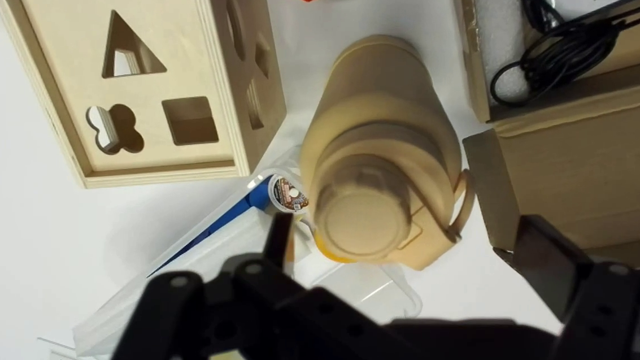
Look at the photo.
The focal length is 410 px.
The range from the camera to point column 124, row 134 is 0.330 m.
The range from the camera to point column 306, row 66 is 0.405 m.
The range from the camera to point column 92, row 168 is 0.331 m.
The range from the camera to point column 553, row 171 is 0.350 m.
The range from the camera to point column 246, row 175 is 0.306 m.
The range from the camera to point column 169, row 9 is 0.265 m.
